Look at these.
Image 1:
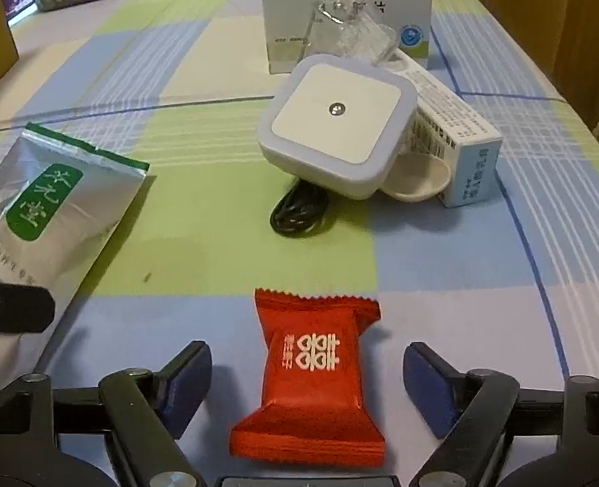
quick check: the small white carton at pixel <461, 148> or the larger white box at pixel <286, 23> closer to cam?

The small white carton.

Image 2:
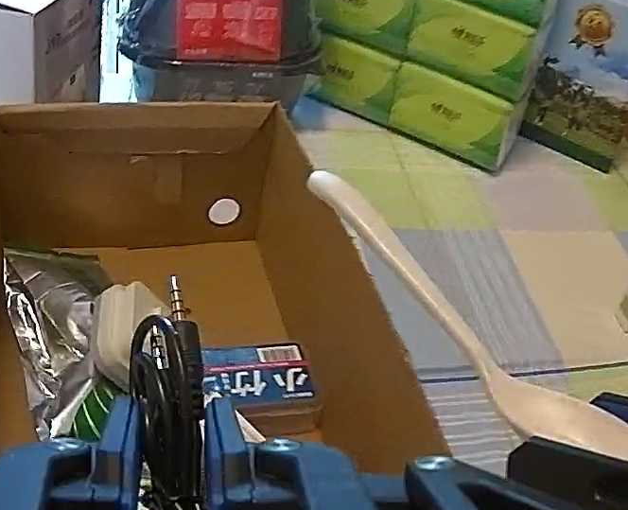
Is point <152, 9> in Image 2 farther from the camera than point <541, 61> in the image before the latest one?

No.

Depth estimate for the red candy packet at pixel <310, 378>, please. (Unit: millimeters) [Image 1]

125 mm.

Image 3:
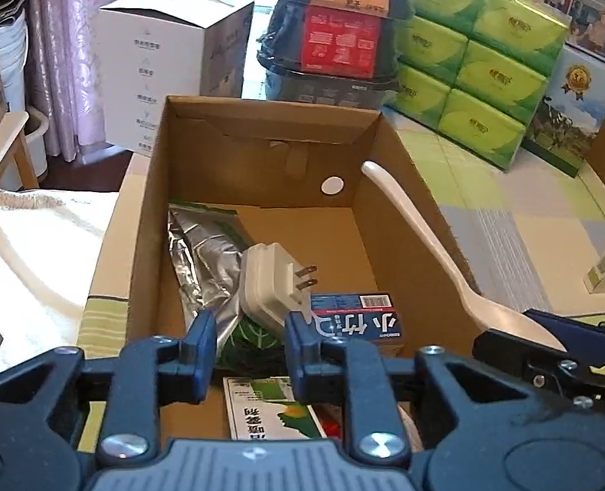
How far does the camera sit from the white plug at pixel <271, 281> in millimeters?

322 mm.

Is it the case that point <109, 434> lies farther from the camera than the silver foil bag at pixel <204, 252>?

No.

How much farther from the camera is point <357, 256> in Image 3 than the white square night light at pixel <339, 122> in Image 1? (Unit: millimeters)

246 mm.

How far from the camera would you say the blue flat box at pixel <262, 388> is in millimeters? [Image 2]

424 mm.

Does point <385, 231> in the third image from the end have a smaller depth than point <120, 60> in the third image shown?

Yes.

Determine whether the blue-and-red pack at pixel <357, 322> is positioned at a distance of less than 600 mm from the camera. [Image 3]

Yes.

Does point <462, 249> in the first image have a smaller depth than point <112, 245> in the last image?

Yes.

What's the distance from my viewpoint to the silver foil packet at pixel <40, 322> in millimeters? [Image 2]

432 mm.

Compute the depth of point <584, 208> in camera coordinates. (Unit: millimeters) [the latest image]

610 mm.

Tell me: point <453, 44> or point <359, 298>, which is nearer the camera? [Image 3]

Point <359, 298>.

